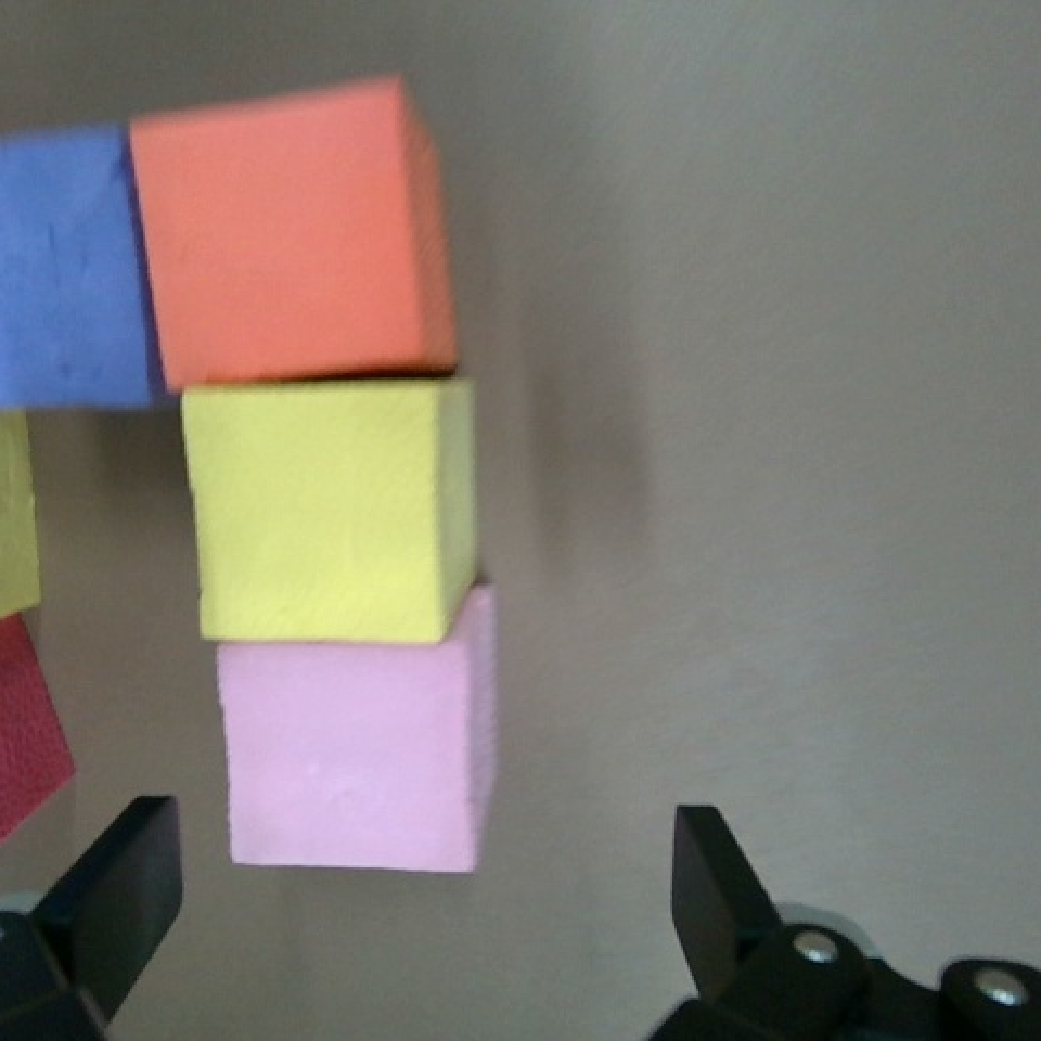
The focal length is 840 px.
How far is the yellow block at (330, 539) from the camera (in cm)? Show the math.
Real size ≈ 6.0 cm
Edge pixels: (327, 383), (333, 641)
Apparent size = √((333 − 327)² + (641 − 383)²) = 258 px
Depth = focal length × real size / apparent size = 840 × 6.0 / 258 = 19.5 cm
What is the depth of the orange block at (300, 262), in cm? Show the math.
Real size ≈ 6.0 cm
Edge pixels: (277, 97), (316, 377)
Apparent size = √((316 − 277)² + (377 − 97)²) = 283 px
Depth = focal length × real size / apparent size = 840 × 6.0 / 283 = 17.8 cm
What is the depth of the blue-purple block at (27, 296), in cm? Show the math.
Real size ≈ 6.1 cm
Edge pixels: (5, 137), (43, 405)
Apparent size = √((43 − 5)² + (405 − 137)²) = 271 px
Depth = focal length × real size / apparent size = 840 × 6.1 / 271 = 18.9 cm
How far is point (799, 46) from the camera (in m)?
0.220
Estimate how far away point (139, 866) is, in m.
0.134
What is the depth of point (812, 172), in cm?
22.5
